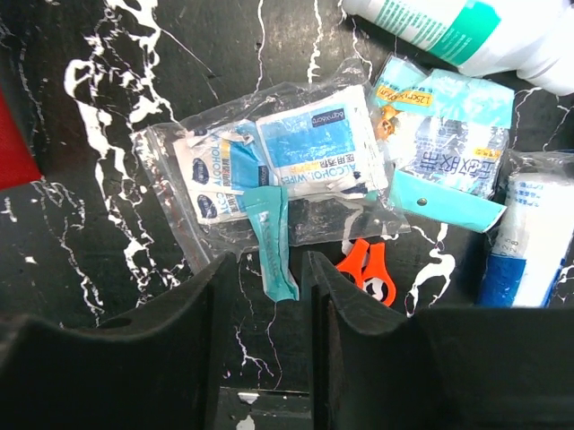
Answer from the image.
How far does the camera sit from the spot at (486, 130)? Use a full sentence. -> The picture puts the spot at (486, 130) at a depth of 0.161 m.
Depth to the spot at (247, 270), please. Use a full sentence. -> The estimated depth of the spot at (247, 270) from the camera is 0.214 m.
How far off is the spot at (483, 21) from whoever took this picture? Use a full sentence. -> The depth of the spot at (483, 21) is 0.123 m.
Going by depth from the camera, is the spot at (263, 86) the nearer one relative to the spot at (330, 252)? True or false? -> True
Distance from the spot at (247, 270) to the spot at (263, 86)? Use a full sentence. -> distance from the spot at (263, 86) to the spot at (247, 270) is roughly 0.105 m
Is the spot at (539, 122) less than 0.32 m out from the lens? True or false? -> True
